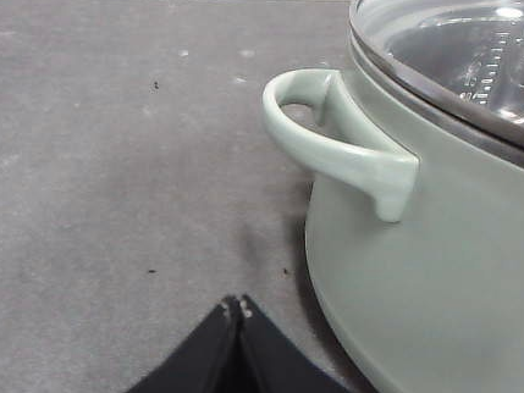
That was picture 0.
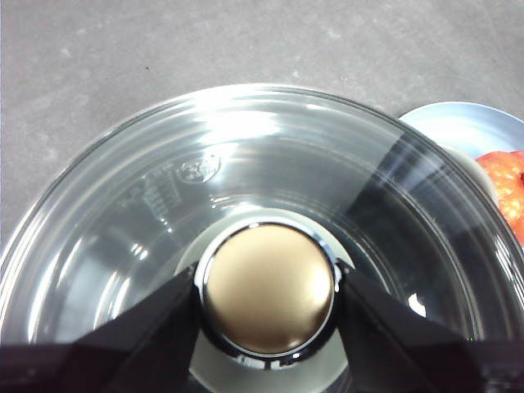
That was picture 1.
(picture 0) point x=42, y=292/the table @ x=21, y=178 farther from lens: The table @ x=21, y=178.
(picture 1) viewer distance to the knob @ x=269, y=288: 4.2 inches.
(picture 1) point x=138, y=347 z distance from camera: 3.2 inches.
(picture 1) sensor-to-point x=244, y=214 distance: 5.2 inches.
